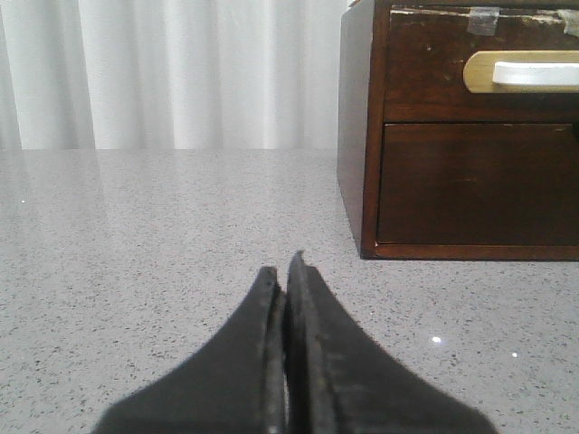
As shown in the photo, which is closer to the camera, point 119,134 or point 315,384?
point 315,384

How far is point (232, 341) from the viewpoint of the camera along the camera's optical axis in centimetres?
7.5

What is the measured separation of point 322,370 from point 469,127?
30.8cm

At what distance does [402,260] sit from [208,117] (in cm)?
49.6

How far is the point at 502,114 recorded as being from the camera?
33.2cm

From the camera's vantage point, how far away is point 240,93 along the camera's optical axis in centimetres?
75.0

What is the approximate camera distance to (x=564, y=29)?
31.1 cm

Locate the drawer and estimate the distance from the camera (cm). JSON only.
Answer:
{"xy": [479, 73], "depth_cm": 32.1}

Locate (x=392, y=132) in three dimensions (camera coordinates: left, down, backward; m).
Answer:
(-0.078, -0.049, -0.339)

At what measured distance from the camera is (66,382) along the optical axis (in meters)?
0.242

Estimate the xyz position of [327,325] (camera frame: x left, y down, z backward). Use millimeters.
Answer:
(-7, 23, -80)

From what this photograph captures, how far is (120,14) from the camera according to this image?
0.706 meters

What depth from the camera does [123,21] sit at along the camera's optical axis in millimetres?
710

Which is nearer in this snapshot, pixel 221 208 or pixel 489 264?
pixel 489 264

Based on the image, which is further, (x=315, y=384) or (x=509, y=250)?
(x=509, y=250)

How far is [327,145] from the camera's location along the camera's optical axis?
78.8cm

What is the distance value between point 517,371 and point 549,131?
7.19 inches

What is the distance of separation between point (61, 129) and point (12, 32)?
0.547 ft
